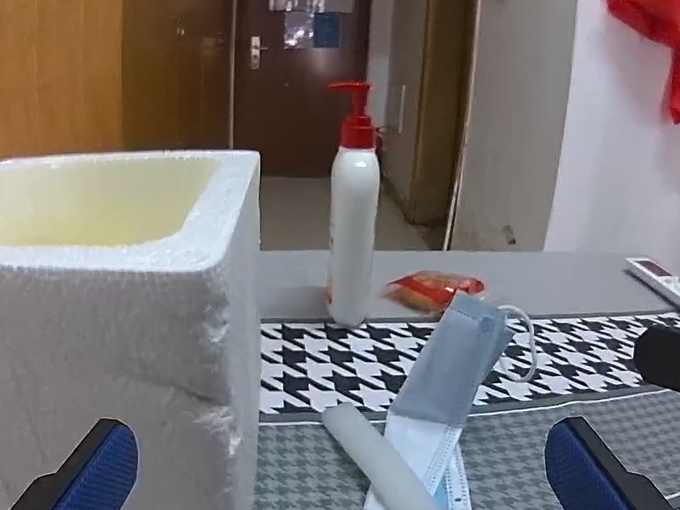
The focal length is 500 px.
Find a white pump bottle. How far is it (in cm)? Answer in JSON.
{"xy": [354, 217], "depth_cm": 38.1}
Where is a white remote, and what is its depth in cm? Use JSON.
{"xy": [677, 293], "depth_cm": 47.8}
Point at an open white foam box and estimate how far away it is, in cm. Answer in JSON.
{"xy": [55, 353], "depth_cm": 13.7}
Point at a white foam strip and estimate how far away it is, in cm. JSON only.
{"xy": [389, 474], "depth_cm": 25.1}
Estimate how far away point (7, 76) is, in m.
1.160
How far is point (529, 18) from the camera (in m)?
1.430
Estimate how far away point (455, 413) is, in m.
0.289
